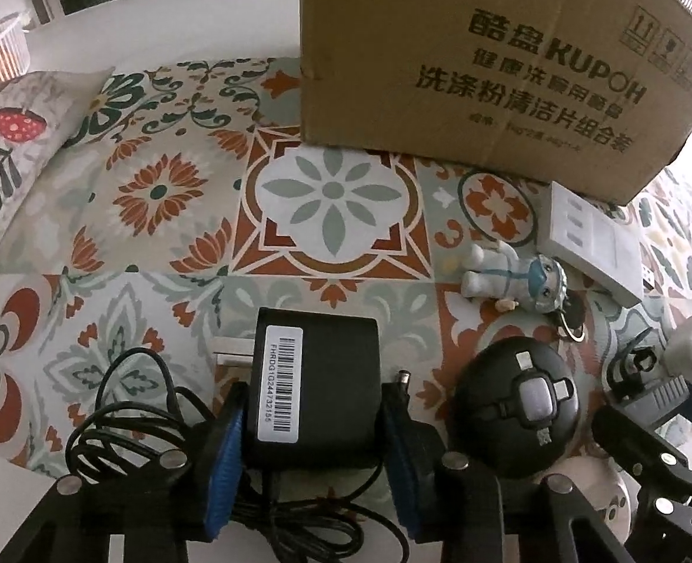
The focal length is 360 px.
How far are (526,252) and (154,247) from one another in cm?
18.8

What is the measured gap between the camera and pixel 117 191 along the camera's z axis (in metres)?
0.17

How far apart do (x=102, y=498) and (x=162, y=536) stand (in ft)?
0.07

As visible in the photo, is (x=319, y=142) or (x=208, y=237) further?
(x=319, y=142)

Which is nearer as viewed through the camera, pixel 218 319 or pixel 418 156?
pixel 218 319

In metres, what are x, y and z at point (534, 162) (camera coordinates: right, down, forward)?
(0.111, -0.070, 0.183)

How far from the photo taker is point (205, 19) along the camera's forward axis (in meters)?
0.28

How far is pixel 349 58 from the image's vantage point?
13.7 centimetres

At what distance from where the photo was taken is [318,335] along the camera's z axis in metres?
0.12

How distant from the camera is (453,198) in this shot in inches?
7.29

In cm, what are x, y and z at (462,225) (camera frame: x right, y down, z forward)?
(6.0, -2.9, 17.8)

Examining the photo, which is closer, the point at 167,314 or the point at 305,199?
the point at 167,314

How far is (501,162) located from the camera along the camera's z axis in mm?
188

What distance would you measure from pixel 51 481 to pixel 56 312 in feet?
0.27

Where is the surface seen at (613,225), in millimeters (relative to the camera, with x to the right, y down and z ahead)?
(164, -36, 175)

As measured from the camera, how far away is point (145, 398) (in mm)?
124

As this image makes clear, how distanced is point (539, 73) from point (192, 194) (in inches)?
7.14

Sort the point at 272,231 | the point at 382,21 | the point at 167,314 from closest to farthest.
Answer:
the point at 382,21 < the point at 167,314 < the point at 272,231

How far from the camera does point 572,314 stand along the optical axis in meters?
0.15

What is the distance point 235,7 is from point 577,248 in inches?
15.23

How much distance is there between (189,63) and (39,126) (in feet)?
0.43

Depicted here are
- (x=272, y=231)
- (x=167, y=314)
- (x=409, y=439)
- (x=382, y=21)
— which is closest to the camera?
(x=409, y=439)

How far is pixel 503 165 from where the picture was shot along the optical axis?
18.9 centimetres
